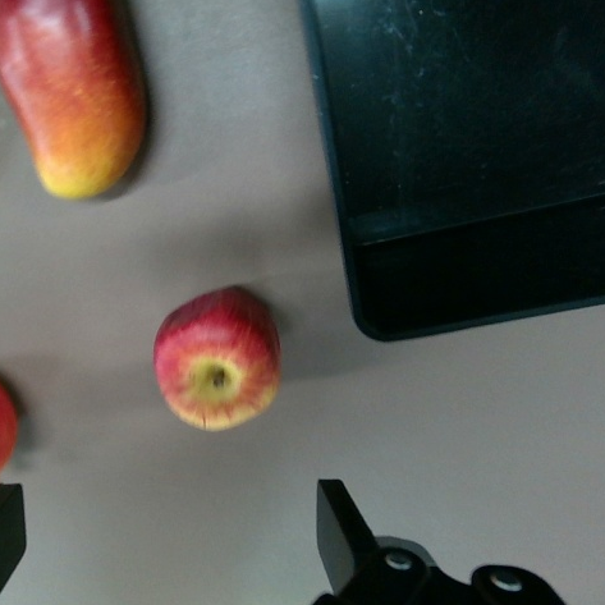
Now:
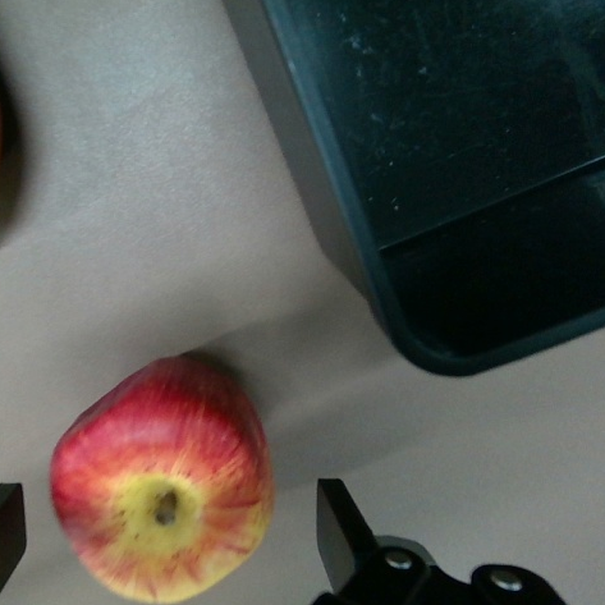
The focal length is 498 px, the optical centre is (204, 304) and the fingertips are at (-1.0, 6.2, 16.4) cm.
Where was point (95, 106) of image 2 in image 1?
[205, 108]
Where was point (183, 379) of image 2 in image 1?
[240, 308]
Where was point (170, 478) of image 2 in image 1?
[225, 362]
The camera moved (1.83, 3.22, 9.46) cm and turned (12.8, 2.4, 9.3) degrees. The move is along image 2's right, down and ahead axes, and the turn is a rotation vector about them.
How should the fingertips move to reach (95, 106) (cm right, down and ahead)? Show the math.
Match in image 1: (205, 108)
Lens distortion: small
With the camera's turn undone = (205, 108) rotated by (-12.8, -2.4, -9.3) degrees = (163, 231)
Shift in y = 231 − 106 = 125 px
Pixels from centre = 231 − 304 = -73 px
Depth = (focal length × move down − pixels from centre × move ahead) / shift = (498 × 3.22 − (-73) × 9.46) / 125 = (1603.56 − (-690.58)) / 125 = 2294.14 / 125 = 18.4 cm
Right of the camera = (x − centre x) × depth / focal length = (95 − 204) × 18.4 / 498 = -4.0 cm
Down from the camera = (y − centre y) × depth / focal length = (106 − 304) × 18.4 / 498 = -7.3 cm
Offset = (right, down, depth) − fingertips = (-4.0, -7.3, 18.4) − (-1.0, 6.2, 16.4) = (-3.0, -13.5, 2.0) cm
Is that point where the fingertips would close? no
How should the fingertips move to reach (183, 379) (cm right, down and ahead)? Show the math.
Match in image 1: (240, 308)
Lens distortion: small
With the camera's turn undone = (240, 308) rotated by (-12.8, -2.4, -9.3) degrees = (229, 416)
Shift in x = 229 − 183 = 46 px
Pixels from centre = 229 − 204 = 25 px
Depth = (focal length × move right − pixels from centre × move ahead) / shift = (498 × 1.83 − 25 × 9.46) / 46 = (911.34 − 236.5) / 46 = 674.84 / 46 = 14.7 cm
Right of the camera = (x − centre x) × depth / focal length = (183 − 204) × 14.7 / 498 = -0.6 cm
Down from the camera = (y − centre y) × depth / focal length = (379 − 304) × 14.7 / 498 = 2.2 cm
Offset = (right, down, depth) − fingertips = (-0.6, 2.2, 14.7) − (-1.0, 6.2, 16.4) = (0.4, -4.0, -1.7) cm
Is that point where the fingertips would close? no
